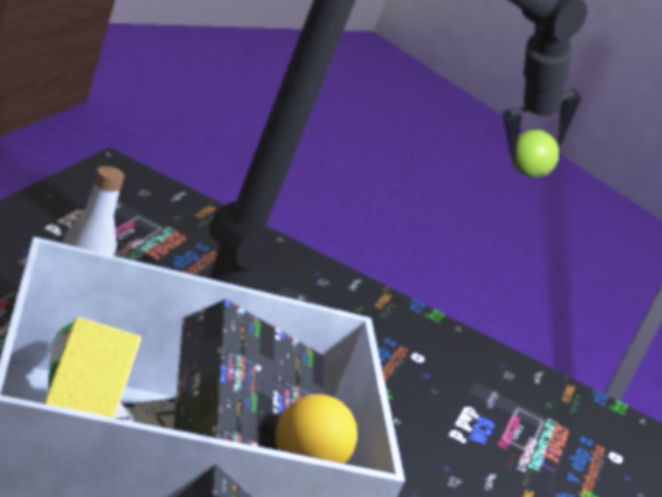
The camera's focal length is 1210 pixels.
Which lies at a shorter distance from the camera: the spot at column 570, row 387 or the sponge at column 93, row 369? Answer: The sponge at column 93, row 369
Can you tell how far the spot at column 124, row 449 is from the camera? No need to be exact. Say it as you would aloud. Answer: Four feet
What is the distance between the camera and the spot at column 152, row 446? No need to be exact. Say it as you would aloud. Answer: Four feet
